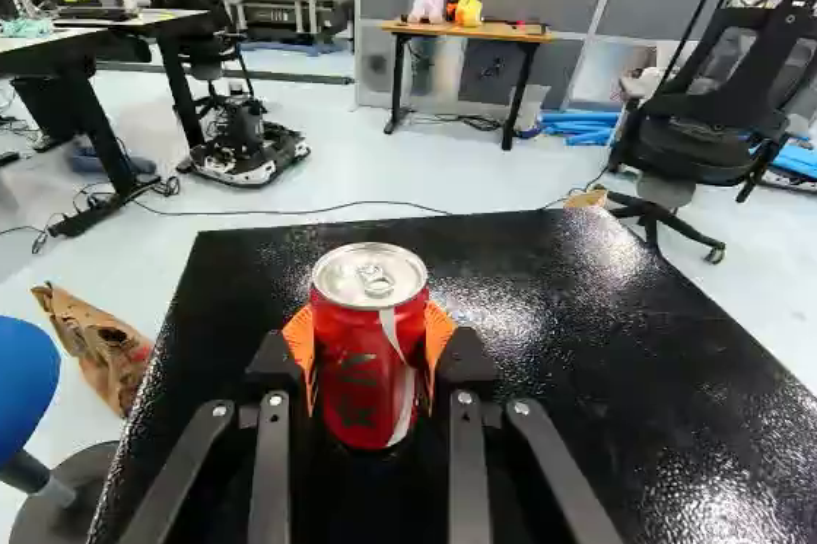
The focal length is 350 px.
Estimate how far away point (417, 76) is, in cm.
276.7
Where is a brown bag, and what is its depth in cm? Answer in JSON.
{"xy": [99, 342], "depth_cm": 84.7}
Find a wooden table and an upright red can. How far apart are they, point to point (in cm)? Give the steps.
Wooden table: pixel (464, 31), depth ≈ 209.7 cm
Upright red can: pixel (366, 347), depth ≈ 16.0 cm
Offset across the image ≈ 152.6 cm
Depth offset = 209.7 - 16.0 = 193.7 cm
Straight-line distance = sqrt(offset across the image^2 + depth offset^2) = sqrt(152.6^2 + 193.7^2) = 246.6 cm
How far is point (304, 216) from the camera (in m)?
1.79
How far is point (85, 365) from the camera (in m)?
1.02
